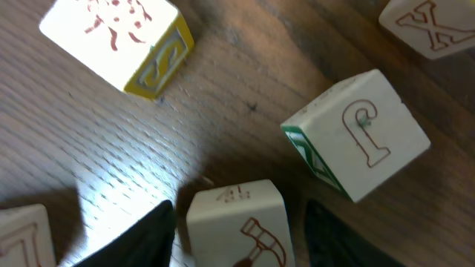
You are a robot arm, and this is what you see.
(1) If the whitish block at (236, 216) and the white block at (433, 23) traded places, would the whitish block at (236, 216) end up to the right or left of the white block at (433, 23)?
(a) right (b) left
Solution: (a)
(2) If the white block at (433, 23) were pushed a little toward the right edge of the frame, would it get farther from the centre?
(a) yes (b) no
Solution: (a)
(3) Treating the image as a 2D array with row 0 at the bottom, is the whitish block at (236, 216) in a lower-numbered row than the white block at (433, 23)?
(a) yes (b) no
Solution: (a)
